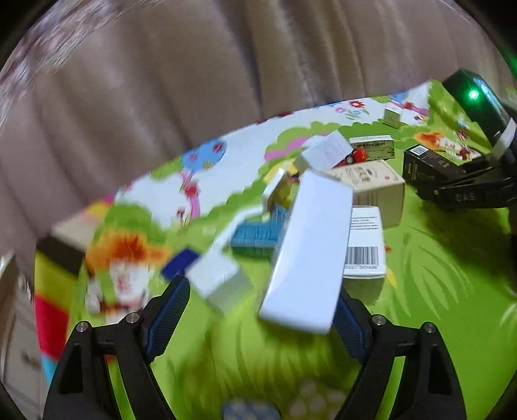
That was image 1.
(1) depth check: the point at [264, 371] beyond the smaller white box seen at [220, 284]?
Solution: Nope.
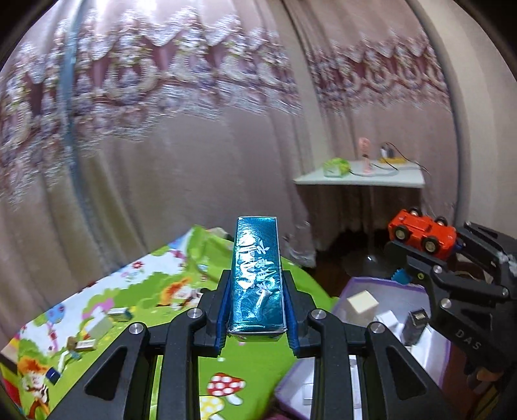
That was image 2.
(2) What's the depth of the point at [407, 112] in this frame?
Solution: Approx. 34.7 in.
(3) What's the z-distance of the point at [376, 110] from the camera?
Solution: Approx. 41.1 in.
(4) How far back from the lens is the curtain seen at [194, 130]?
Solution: Approx. 26.6 in.
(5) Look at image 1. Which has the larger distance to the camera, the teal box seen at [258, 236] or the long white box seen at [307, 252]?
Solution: The teal box.
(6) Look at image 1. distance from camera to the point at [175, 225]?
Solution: Approx. 12.3 in.
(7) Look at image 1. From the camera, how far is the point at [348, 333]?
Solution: Approx. 2.9 in.
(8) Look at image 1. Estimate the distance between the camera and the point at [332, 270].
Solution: Approx. 3.6 in.
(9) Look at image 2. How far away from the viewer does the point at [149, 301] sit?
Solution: Approx. 19.3 in.
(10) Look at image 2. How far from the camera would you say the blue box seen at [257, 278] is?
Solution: Approx. 3.8 in.
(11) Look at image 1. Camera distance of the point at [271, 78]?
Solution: Approx. 13.2 in.
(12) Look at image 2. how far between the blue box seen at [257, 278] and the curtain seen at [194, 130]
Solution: Approx. 28.8 in.
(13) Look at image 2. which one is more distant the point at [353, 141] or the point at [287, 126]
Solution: The point at [353, 141].
